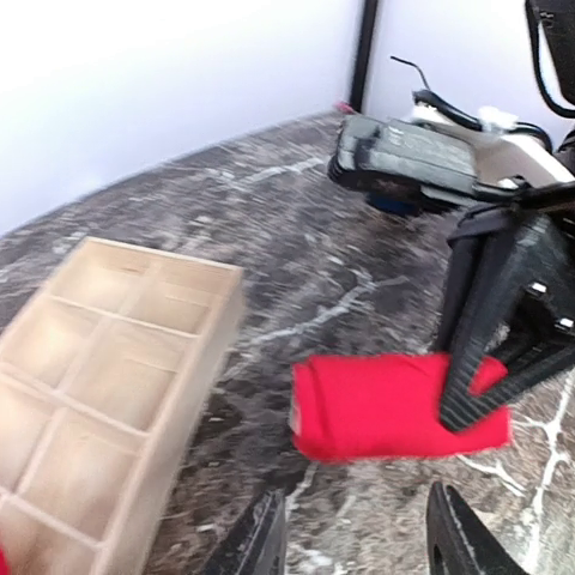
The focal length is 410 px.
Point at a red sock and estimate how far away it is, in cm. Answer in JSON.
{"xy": [361, 407], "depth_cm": 13.7}
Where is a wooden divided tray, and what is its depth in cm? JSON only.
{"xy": [91, 388], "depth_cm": 25.6}
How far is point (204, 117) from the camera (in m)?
0.59
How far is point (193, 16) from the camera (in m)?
0.47
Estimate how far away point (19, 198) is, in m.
0.41
